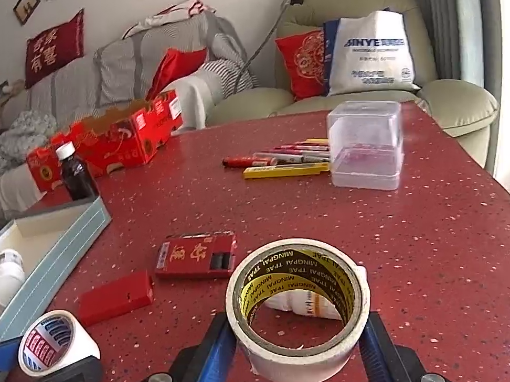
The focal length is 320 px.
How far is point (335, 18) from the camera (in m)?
1.278
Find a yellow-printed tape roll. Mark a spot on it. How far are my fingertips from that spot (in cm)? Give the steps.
Where the fingertips would meet: at (300, 325), depth ≈ 12.9 cm
Yellow-printed tape roll: at (287, 264), depth ≈ 12.0 cm
Ahead = object depth - fingertip depth = 12.0 - 12.9 = -0.9 cm
Right of the fingertips ≈ -0.5 cm
Down from the fingertips ≈ -2.6 cm
Straight-line distance = sqrt(ahead^2 + right^2 + down^2) = sqrt((-0.9)^2 + (-0.5)^2 + (-2.6)^2) = 2.8 cm
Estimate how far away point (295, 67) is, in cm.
124.6
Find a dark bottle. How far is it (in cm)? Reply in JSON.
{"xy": [80, 184], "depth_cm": 35.4}
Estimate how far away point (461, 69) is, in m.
1.107
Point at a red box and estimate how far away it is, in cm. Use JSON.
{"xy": [117, 139], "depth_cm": 47.5}
